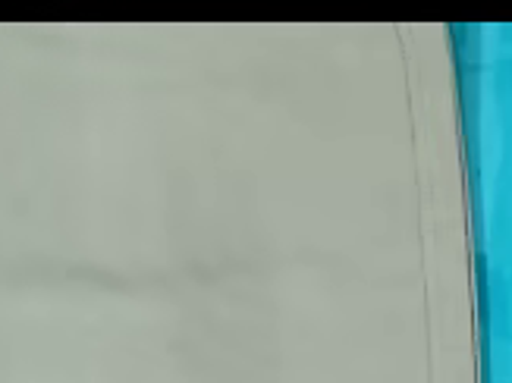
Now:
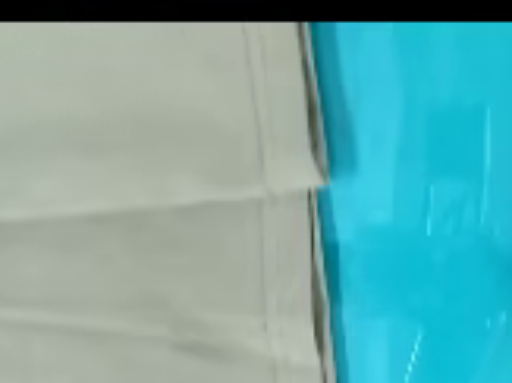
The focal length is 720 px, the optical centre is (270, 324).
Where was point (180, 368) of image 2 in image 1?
[303, 302]
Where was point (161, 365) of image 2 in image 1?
[286, 299]
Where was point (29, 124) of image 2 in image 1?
[188, 80]
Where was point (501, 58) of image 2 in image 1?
out of view
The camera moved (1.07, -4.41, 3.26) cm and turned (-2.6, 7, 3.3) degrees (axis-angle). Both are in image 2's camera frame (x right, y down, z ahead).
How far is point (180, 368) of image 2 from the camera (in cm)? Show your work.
Same point in image 1: (303, 302)
Lens distortion: small
Corrected for the turn = (303, 302) rotated by (2.6, -7, -3.3) degrees = (213, 270)
Disparity in y = 270 - 368 = -98 px
Pixels from centre = 270 - 324 = -54 px
Depth = (focal length * move down - pixels from centre * move ahead) / disparity = (720 * (-4.41) - (-54) * 3.26) / (-98) = (-3175.2 - (-176.04)) / (-98) = -2999.16 / (-98) = 30.6 cm
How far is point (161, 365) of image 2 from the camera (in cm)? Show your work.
Same point in image 1: (286, 299)
Lens distortion: small
Corrected for the turn = (286, 299) rotated by (2.6, -7, -3.3) degrees = (195, 268)
Disparity in y = 268 - 365 = -97 px
Pixels from centre = 268 - 324 = -56 px
Depth = (focal length * move down - pixels from centre * move ahead) / disparity = (720 * (-4.41) - (-56) * 3.26) / (-97) = (-3175.2 - (-182.56)) / (-97) = -2992.64 / (-97) = 30.9 cm
